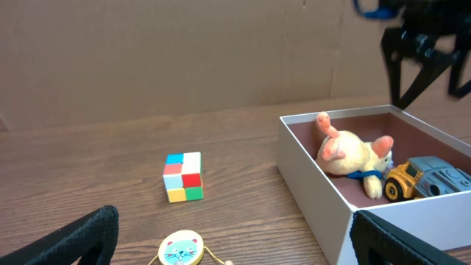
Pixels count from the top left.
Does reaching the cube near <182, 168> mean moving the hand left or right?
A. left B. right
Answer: A. left
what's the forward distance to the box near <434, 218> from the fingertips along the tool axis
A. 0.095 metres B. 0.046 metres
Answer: A. 0.095 metres
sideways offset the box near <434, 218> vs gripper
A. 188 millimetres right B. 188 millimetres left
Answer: A. 188 millimetres right
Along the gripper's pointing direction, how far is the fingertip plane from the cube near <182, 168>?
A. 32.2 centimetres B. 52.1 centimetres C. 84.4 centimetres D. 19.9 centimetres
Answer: D. 19.9 centimetres
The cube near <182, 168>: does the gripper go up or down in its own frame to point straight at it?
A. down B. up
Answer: A. down
